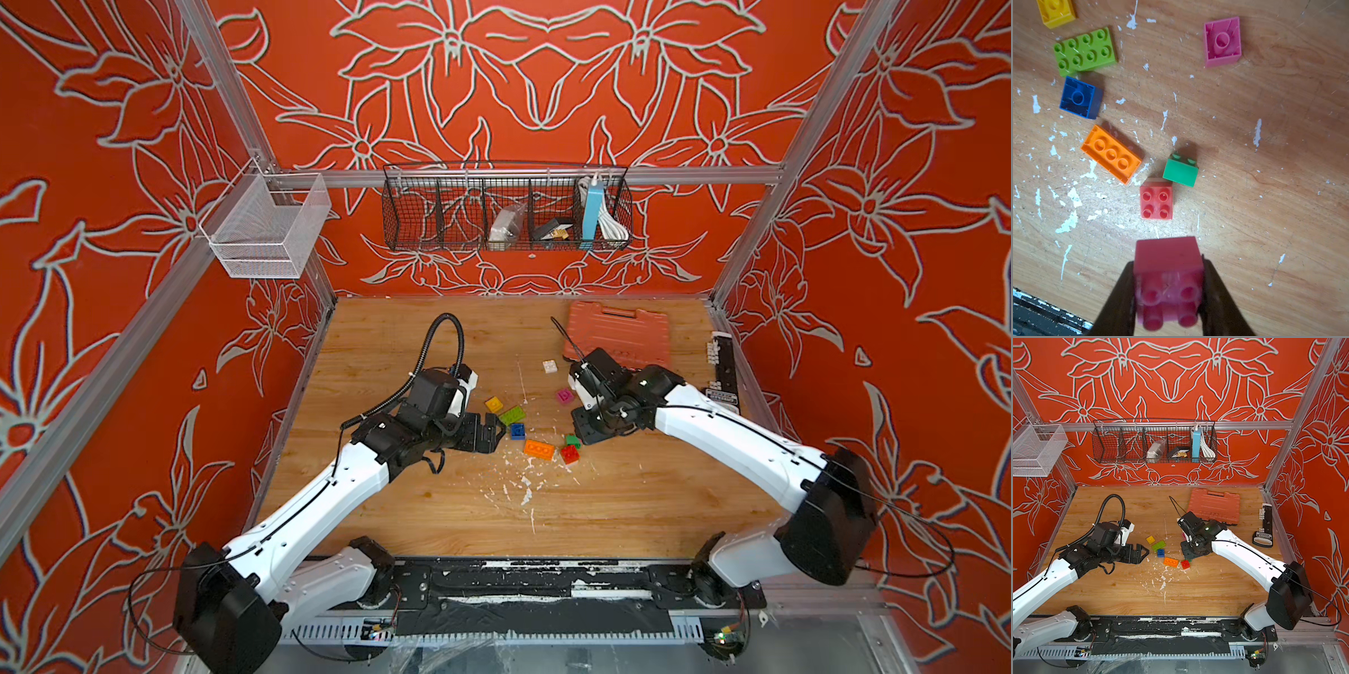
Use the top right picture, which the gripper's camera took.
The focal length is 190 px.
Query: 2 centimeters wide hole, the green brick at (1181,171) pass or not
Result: Nope
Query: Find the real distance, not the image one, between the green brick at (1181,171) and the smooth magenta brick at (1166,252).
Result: 10.3 centimeters
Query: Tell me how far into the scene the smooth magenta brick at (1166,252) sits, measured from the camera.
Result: 8.9 centimeters
